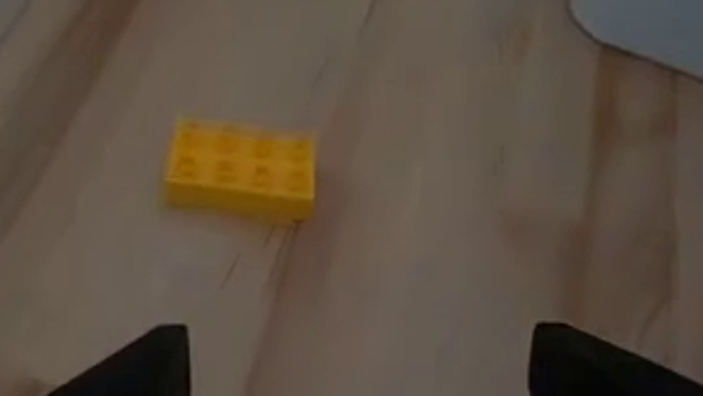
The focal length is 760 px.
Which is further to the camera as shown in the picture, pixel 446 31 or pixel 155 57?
pixel 446 31

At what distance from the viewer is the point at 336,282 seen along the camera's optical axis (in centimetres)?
33.2

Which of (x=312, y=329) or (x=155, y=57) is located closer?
(x=312, y=329)

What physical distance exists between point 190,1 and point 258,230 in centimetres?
13.7

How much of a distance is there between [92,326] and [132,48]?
14.5cm

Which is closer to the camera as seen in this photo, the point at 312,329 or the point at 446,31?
the point at 312,329

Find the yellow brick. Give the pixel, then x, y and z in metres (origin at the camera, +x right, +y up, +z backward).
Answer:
[240,169], at (-0.048, 0.012, -0.327)

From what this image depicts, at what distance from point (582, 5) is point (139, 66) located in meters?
0.25

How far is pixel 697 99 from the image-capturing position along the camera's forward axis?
0.45 metres

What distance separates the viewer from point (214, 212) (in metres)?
0.34

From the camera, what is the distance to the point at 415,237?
355 mm

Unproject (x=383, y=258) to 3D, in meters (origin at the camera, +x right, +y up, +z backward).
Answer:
(0.014, -0.028, -0.345)

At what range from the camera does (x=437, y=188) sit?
1.222 feet

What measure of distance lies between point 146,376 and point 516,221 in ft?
1.01

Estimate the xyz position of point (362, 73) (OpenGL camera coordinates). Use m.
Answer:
(0.005, 0.064, -0.398)

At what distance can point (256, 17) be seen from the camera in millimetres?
399

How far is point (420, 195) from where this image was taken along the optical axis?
368 mm

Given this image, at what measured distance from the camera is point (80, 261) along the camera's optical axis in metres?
0.31
